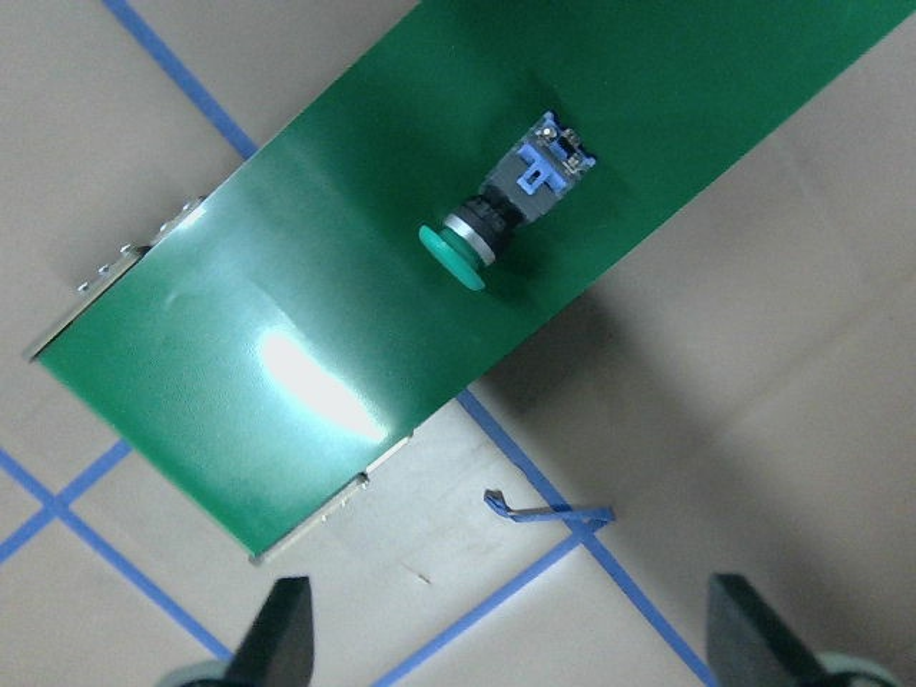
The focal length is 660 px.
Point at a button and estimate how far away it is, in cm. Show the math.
Position in the image: (508, 215)
Edge pixels: (443, 265), (575, 133)
Size in the image = √((575 - 443)² + (265 - 133)²) = 187 px
Real size ≈ 8.7 cm
Distance from the camera = focal length · real size / size in the image = 660 · 8.7 / 187 = 30.7 cm
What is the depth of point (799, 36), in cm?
30.7
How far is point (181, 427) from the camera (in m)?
0.33
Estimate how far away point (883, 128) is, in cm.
39.5
